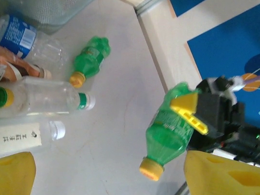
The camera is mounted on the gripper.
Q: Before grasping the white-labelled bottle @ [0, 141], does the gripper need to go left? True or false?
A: true
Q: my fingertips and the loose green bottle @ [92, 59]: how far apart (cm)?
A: 33.2 cm.
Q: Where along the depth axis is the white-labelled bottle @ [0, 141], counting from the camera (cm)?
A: I'd estimate 23.0 cm.
